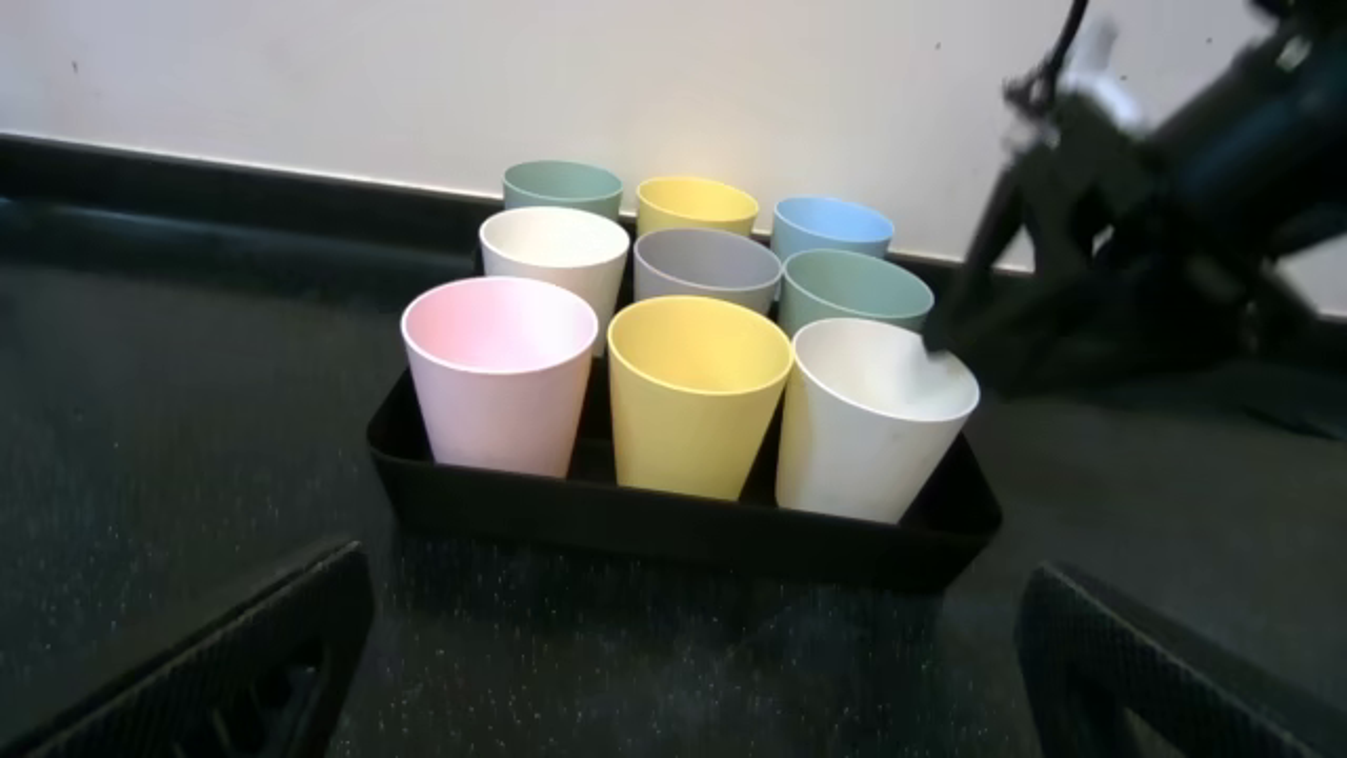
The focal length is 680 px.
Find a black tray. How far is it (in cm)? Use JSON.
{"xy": [577, 512], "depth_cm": 27.7}
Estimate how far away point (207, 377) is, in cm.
37.1
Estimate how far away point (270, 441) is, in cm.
33.3
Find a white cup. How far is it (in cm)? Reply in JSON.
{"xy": [857, 441], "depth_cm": 26.5}
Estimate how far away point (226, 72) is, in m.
0.49
